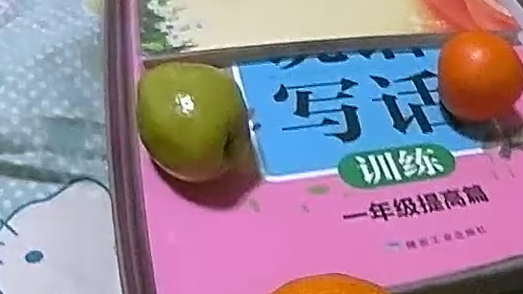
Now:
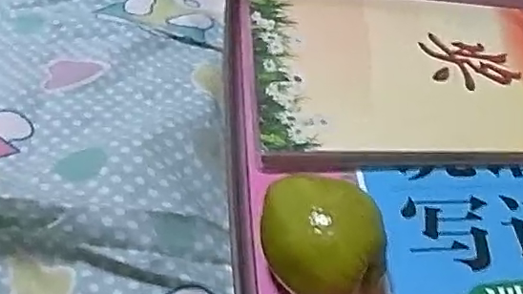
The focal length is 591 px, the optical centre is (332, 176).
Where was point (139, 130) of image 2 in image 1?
[33, 53]
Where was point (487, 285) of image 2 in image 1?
[357, 154]
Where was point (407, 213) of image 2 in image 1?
[280, 97]
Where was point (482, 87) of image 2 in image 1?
out of view
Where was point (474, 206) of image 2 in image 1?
[345, 87]
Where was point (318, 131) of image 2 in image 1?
[194, 34]
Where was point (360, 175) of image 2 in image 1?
[235, 69]
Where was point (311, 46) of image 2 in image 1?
out of view
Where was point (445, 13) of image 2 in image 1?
out of view
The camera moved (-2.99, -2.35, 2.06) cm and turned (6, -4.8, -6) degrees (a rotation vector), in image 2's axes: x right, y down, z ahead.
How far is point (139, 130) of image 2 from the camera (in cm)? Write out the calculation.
Match in image 1: (33, 53)
Lens distortion: too large to triangulate
Depth by eye ~ 23.2 cm
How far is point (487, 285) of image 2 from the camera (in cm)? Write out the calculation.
Match in image 1: (357, 154)
Lens distortion: too large to triangulate
Depth by eye ~ 22.1 cm
